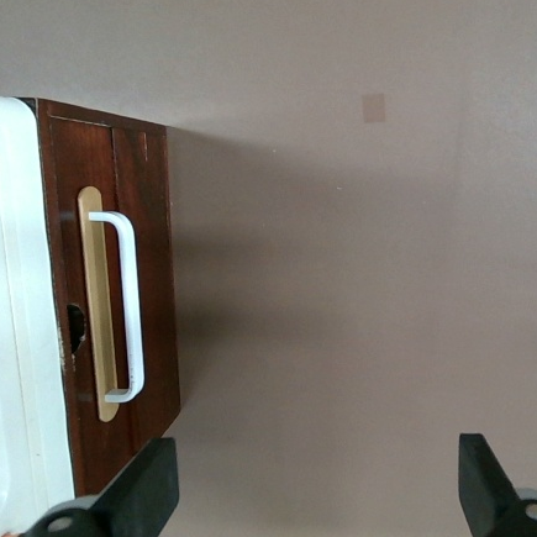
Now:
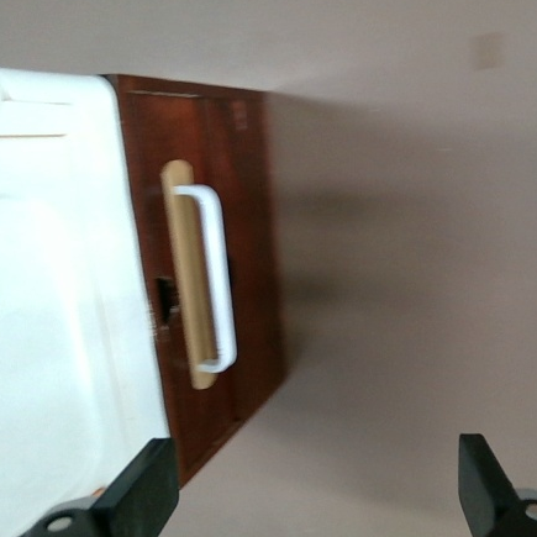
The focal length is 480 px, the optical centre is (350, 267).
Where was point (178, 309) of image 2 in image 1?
[87, 337]
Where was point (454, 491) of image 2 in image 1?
[349, 502]
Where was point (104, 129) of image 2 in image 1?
[25, 151]
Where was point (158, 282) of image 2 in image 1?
[68, 309]
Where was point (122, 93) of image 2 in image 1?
[43, 117]
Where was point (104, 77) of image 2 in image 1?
[21, 100]
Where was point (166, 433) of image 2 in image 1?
[69, 470]
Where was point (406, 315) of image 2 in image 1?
[303, 337]
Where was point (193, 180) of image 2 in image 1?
[102, 208]
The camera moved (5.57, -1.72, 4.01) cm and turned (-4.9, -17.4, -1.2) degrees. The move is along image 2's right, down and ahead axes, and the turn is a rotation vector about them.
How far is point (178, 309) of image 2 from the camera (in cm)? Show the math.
In image 1: (87, 337)
Lens distortion: small
Without the rotation = (87, 337) rotated by (4.9, 17.4, 1.2) degrees = (254, 287)
Disparity in x = 254 - 178 = 76 px
Pixels from centre = 254 - 350 = -96 px
Depth = (focal length * move right - pixels from centre * move ahead) / disparity = (480 * 5.57 - (-96) * 4.01) / 76 = (2673.6 - (-384.96)) / 76 = 3058.56 / 76 = 40.2 cm
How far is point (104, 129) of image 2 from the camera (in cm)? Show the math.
In image 1: (25, 151)
Lens distortion: small
Without the rotation = (25, 151) rotated by (4.9, 17.4, 1.2) degrees = (204, 121)
Disparity in x = 204 - 104 = 100 px
Pixels from centre = 204 - 350 = -146 px
Depth = (focal length * move right - pixels from centre * move ahead) / disparity = (480 * 5.57 - (-146) * 4.01) / 100 = (2673.6 - (-585.46)) / 100 = 3259.06 / 100 = 32.6 cm
